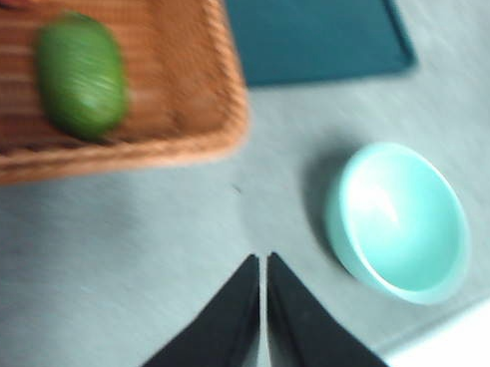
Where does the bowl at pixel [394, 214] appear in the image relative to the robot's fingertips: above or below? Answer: above
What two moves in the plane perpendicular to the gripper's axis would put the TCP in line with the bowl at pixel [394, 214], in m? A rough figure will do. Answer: right by 0.12; down by 0.12
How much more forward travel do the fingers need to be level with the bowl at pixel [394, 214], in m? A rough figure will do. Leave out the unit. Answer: 0.27
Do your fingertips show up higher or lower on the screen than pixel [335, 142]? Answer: lower
